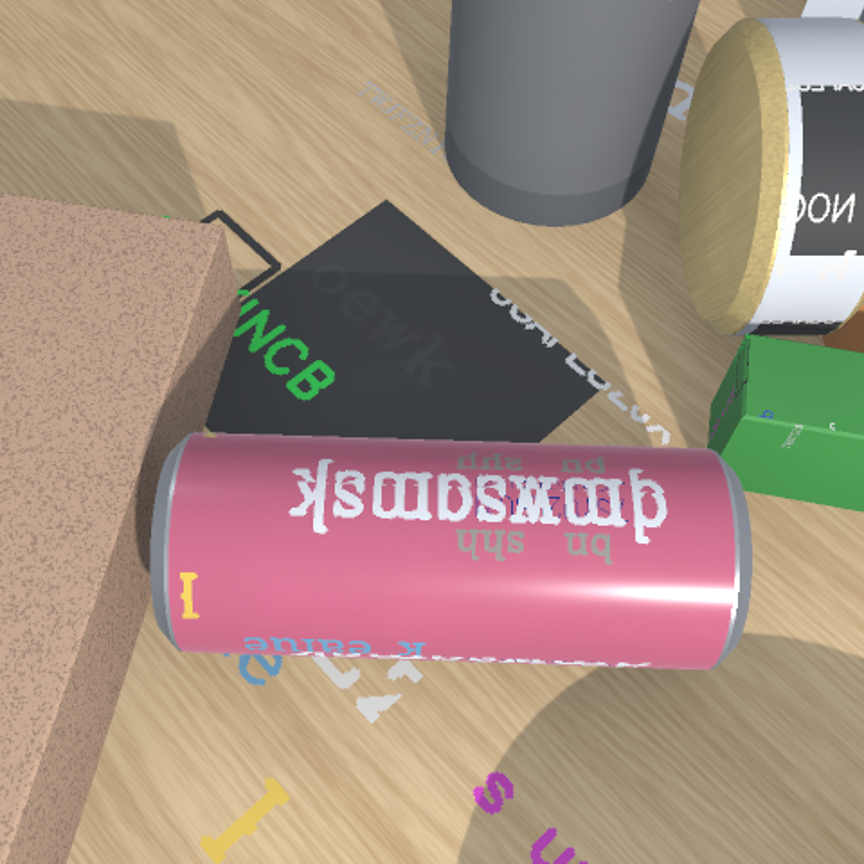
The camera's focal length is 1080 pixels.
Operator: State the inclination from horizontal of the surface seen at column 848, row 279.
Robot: 77 degrees.
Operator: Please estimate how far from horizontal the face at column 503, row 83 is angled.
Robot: 90 degrees.
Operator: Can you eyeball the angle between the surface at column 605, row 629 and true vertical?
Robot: 28 degrees.
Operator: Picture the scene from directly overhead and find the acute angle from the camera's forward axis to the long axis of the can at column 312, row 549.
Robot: 88 degrees.
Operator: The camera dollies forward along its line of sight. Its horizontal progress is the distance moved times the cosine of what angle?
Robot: 61 degrees.
